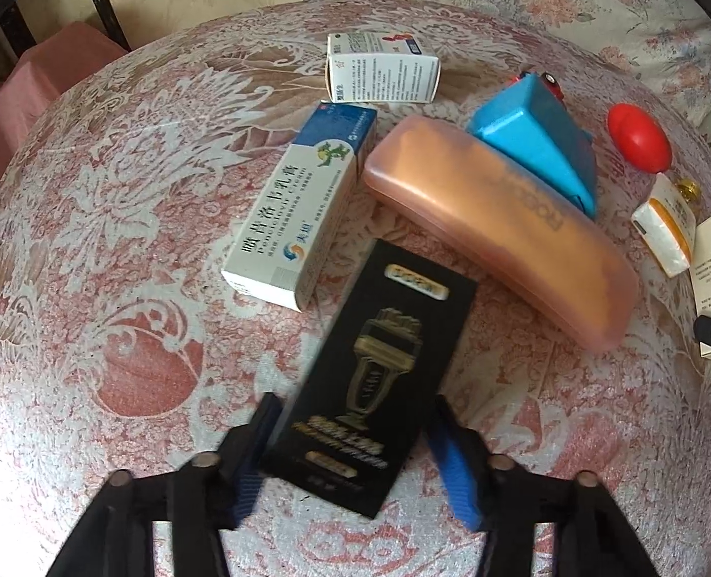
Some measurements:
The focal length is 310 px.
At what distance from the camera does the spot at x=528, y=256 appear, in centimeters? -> I'd say 11.1 cm.
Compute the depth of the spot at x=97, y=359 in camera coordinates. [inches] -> Close to 4.8 in.
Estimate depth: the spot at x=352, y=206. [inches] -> I'd say 6.0 in.
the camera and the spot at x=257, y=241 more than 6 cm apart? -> yes
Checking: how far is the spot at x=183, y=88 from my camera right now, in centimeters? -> 20.0 cm or so.
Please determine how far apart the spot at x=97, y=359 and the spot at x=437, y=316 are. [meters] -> They're about 0.168 m apart.
